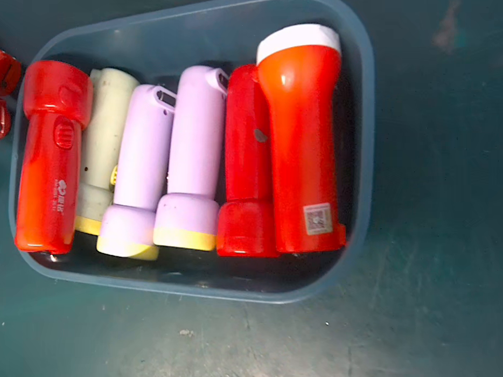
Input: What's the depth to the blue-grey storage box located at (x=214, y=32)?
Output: roughly 23 cm
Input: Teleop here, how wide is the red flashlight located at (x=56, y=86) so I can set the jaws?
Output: roughly 4 cm
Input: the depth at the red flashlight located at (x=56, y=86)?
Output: roughly 25 cm
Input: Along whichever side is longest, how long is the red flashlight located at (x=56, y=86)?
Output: roughly 12 cm
